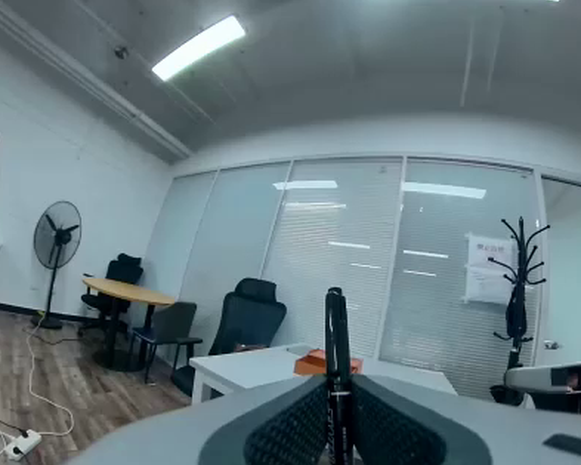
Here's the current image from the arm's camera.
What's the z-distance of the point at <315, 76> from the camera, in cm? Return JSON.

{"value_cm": 261.2}

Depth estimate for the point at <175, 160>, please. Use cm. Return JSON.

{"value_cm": 351.9}

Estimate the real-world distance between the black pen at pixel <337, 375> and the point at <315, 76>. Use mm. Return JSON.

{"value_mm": 3264}

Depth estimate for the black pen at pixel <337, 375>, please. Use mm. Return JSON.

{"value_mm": 92}

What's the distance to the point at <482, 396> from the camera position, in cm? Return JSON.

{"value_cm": 84.3}

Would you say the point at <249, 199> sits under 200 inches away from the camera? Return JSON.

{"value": true}

